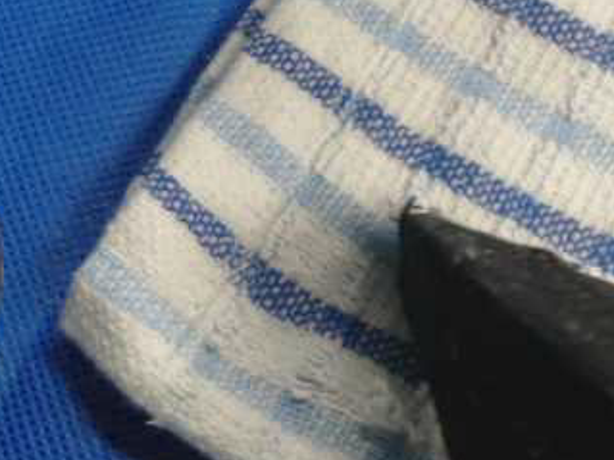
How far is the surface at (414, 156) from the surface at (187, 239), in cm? 3.3 centimeters.
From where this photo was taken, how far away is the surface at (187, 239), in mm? 159 millimeters.
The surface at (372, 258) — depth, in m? 0.161 meters.
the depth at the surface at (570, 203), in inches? 6.6 inches.
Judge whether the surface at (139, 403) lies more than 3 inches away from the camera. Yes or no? Yes.
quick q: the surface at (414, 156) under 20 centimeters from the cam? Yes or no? Yes.
